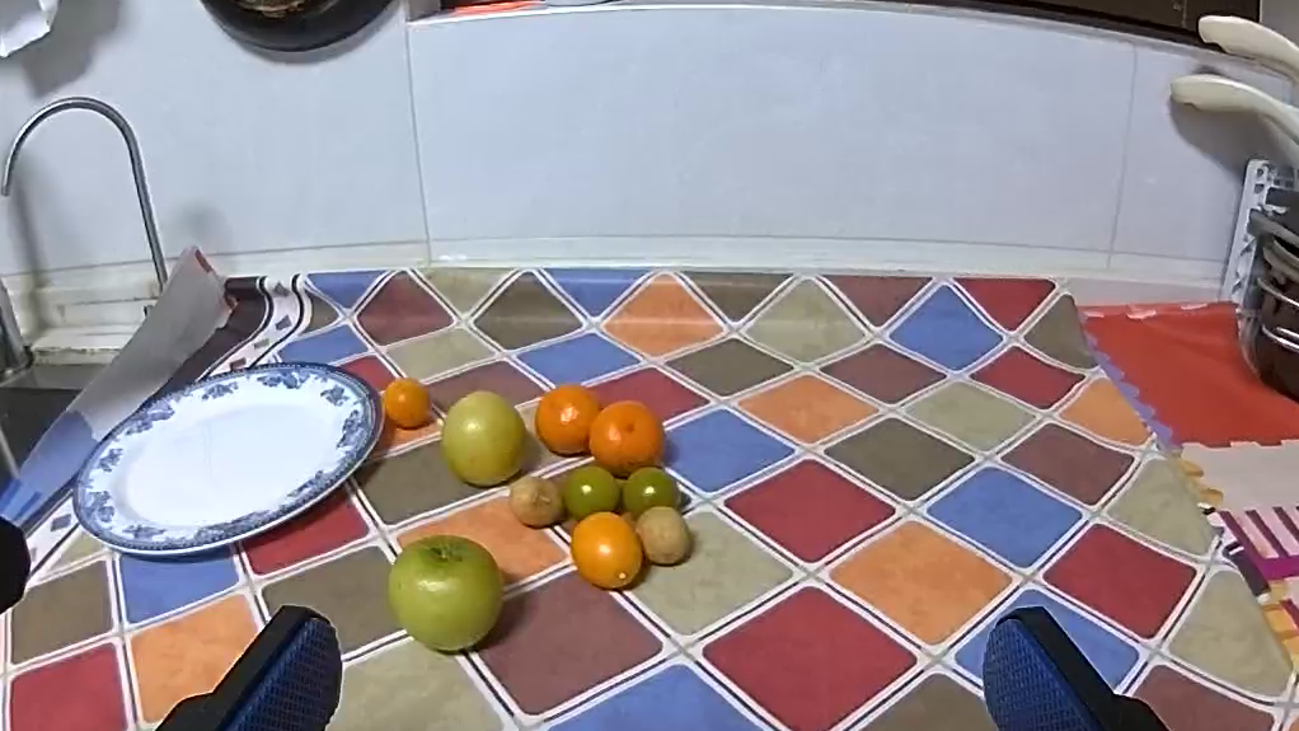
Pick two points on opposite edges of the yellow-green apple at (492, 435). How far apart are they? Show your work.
Physical size ≈ 5.0 cm
Edges: (445, 462), (523, 418)
Size in pixels = sqrt((523 - 445)^2 + (462 - 418)^2) = 90 px
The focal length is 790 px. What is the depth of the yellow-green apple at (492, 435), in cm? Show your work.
Distance from the camera = focal length * physical size / size in pixels = 790 * 5.0 / 90 = 43.9 cm
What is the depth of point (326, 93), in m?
0.587
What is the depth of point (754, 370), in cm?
55.4
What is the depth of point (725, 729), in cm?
28.5
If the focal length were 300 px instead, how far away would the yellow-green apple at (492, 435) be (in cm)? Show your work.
Distance from the camera = focal length * physical size / size in pixels = 300 * 5.0 / 90 = 16.7 cm
